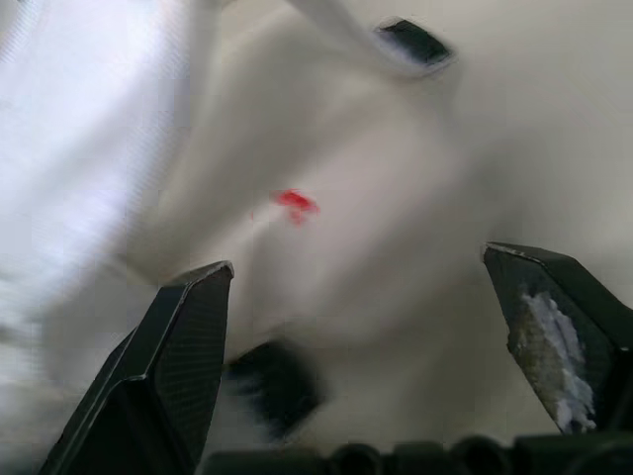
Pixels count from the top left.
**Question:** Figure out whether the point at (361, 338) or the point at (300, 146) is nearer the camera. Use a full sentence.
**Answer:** Weighing the point at (300, 146) against the point at (361, 338) for camera distance, the nearer is the point at (361, 338).

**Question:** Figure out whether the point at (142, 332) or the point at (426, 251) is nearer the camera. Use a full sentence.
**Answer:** Weighing the point at (426, 251) against the point at (142, 332) for camera distance, the nearer is the point at (142, 332).

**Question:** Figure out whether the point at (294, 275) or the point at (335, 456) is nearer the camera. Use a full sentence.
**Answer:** Weighing the point at (335, 456) against the point at (294, 275) for camera distance, the nearer is the point at (335, 456).

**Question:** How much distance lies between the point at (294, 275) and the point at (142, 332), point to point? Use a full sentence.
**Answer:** From the point at (294, 275) to the point at (142, 332) it is 5.0 centimeters.

